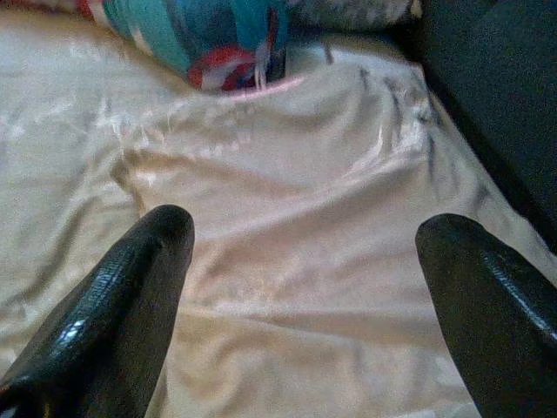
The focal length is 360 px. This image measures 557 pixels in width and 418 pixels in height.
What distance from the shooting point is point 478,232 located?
84mm

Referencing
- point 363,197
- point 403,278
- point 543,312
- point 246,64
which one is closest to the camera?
point 543,312

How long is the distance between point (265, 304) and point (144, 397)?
212 mm

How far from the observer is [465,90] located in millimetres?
608

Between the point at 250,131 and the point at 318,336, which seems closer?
the point at 318,336

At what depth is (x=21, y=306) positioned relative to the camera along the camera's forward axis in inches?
14.51

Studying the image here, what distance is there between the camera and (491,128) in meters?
0.558

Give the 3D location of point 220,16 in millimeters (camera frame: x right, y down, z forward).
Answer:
(-91, -285, 512)

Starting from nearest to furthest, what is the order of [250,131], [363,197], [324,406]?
1. [324,406]
2. [363,197]
3. [250,131]

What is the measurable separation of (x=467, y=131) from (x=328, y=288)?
47.6 centimetres

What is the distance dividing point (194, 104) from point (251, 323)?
0.284 meters

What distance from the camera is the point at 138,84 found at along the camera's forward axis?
2.038 ft

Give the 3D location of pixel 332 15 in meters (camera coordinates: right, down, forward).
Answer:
(0.103, -0.403, 0.721)

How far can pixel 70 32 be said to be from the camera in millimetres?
710

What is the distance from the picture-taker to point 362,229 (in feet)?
1.069

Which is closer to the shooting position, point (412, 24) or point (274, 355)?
point (274, 355)

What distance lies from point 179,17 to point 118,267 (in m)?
0.558

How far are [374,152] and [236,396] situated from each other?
27.7 cm

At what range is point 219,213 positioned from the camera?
1.125ft

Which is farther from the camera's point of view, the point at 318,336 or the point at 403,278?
the point at 403,278

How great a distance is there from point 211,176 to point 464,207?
0.256 meters

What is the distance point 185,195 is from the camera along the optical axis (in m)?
0.363

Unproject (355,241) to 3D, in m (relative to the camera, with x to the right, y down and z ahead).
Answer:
(0.066, 0.029, 0.318)
